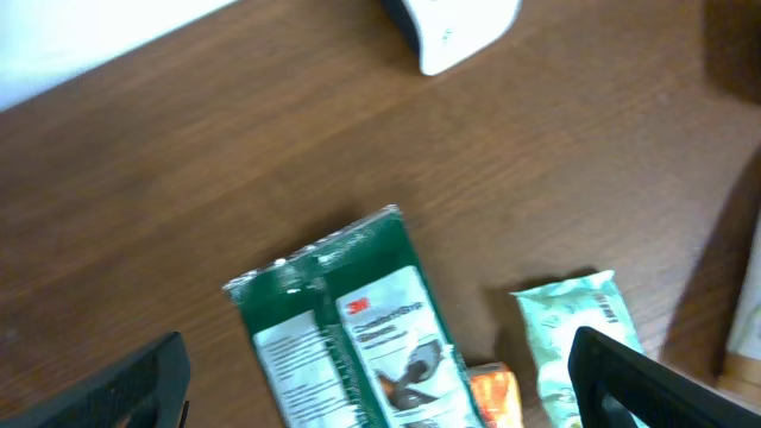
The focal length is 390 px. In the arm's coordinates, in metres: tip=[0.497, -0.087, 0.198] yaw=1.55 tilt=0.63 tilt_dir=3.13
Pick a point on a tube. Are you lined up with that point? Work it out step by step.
Tube: pixel (741, 373)
Going straight down, the gripper lands at: (382, 306)
Error right in the picture ≈ 0.256 m
Error up in the picture ≈ -0.047 m
Picture right, in the arm's axes = (cos(yaw), sin(yaw)) = (cos(1.55), sin(1.55)) = (0.021, 1.000)
Picture up, in the arm's axes = (-sin(yaw), cos(yaw)) = (-1.000, 0.021)
Move = error right * picture right + error up * picture up = 0.256 * (0.021, 1.000) + (-0.047) * (-1.000, 0.021) = (0.052, 0.255) m
Goal = tip + move = (0.497, -0.087) + (0.052, 0.255) = (0.549, 0.168) m
Length of the move = sqrt(0.052^2 + 0.255^2) = 0.260 m
Lined up (within 0.02 m)? 0.260 >= 0.02, so no
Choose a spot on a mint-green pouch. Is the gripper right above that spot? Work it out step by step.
Mint-green pouch: pixel (572, 303)
Going straight down, the gripper lands at: (382, 306)
Error right in the picture ≈ 0.135 m
Error up in the picture ≈ 0.002 m
Picture right, in the arm's axes = (cos(yaw), sin(yaw)) = (cos(1.55), sin(1.55)) = (0.021, 1.000)
Picture up, in the arm's axes = (-sin(yaw), cos(yaw)) = (-1.000, 0.021)
Move = error right * picture right + error up * picture up = 0.135 * (0.021, 1.000) + 0.002 * (-1.000, 0.021) = (0.001, 0.135) m
Goal = tip + move = (0.497, -0.087) + (0.001, 0.135) = (0.498, 0.048) m
Length of the move = sqrt(0.001^2 + 0.135^2) = 0.135 m
Lined up (within 0.02 m)? 0.135 >= 0.02, so no
